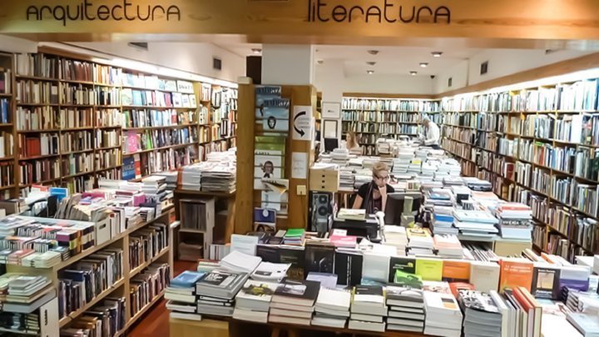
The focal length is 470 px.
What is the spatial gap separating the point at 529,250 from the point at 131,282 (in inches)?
130

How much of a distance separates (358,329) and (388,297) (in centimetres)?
24

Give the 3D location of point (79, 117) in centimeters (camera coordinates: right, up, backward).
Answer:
(-287, 66, -610)

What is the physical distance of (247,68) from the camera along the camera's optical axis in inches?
178

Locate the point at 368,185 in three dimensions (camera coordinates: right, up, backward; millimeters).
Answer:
(759, -193, -5168)

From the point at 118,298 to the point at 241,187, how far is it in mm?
1409

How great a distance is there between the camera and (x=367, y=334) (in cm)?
252

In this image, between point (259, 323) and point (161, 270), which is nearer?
point (259, 323)

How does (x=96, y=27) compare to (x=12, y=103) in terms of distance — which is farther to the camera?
(x=12, y=103)

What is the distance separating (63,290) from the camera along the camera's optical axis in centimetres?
304

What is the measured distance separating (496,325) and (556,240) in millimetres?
4200

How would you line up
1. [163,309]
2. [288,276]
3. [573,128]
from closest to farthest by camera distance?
[288,276] → [163,309] → [573,128]

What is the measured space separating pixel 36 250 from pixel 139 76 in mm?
5084

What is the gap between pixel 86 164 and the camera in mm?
6270

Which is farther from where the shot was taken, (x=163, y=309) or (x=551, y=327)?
(x=163, y=309)

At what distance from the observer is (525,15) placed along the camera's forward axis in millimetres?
3451

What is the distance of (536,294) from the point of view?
9.58 ft

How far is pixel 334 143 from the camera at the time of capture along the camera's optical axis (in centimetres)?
991

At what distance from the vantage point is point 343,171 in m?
6.34

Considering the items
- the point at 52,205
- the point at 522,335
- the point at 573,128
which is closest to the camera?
the point at 522,335

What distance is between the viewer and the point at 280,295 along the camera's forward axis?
2.56 metres

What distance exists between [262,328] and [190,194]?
121 inches

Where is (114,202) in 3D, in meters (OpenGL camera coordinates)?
(-1.56, -0.29, -3.93)
